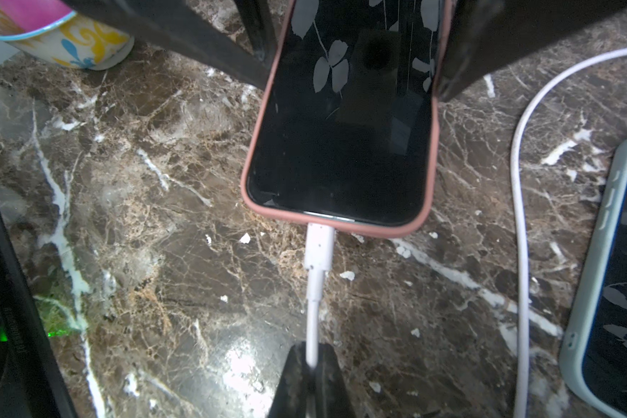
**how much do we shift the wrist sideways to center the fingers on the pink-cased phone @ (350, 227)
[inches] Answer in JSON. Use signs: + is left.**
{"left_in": -0.6}

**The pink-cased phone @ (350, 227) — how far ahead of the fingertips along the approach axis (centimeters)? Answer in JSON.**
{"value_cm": 1.2}

